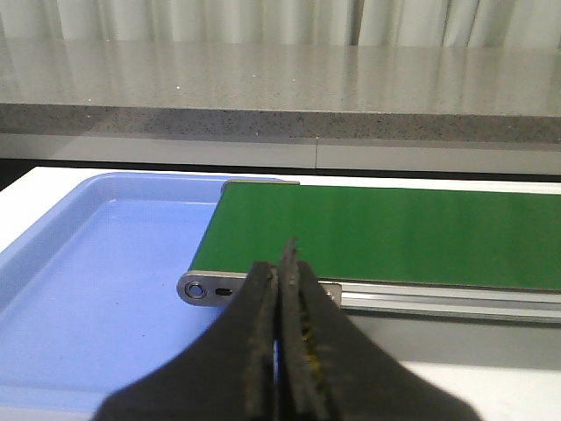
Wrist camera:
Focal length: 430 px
point (494, 32) vs point (183, 329) depth delta ... 74.4 centimetres
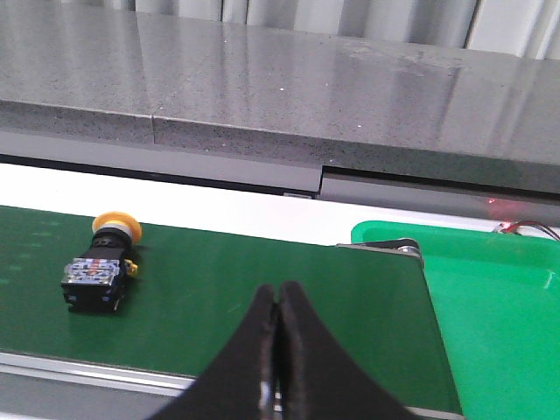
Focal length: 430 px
point (390, 28) vs point (443, 245) depth delta ... 55.9 centimetres
